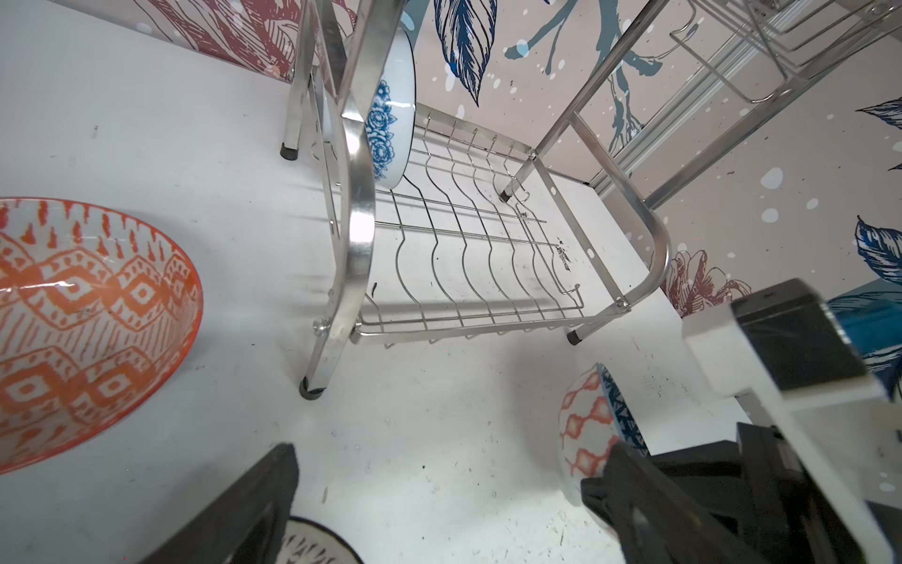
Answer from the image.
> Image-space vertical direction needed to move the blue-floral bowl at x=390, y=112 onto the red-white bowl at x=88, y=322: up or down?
down
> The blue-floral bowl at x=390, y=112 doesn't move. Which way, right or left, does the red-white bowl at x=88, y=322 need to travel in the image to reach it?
right
